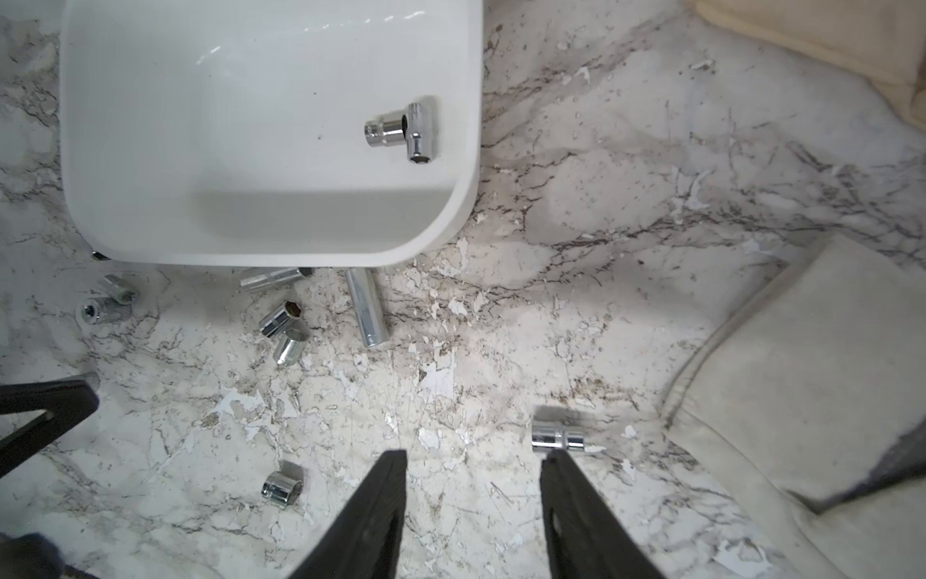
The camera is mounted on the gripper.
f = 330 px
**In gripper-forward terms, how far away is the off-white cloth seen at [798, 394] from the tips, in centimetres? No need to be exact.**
~6 centimetres

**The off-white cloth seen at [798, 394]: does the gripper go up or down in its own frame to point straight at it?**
down

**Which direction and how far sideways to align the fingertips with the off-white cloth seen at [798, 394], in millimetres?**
right by 169 millimetres

